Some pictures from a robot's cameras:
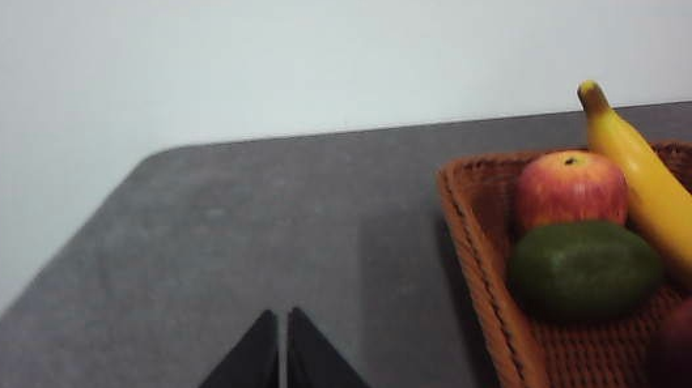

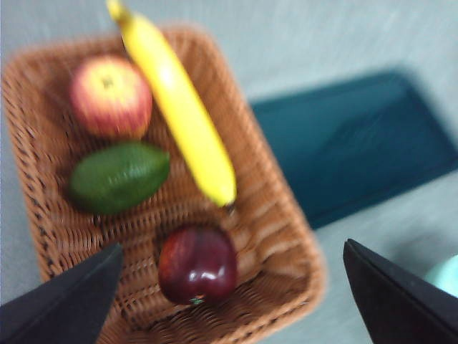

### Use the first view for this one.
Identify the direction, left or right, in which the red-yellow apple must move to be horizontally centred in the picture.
left

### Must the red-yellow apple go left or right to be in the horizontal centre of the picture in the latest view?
right

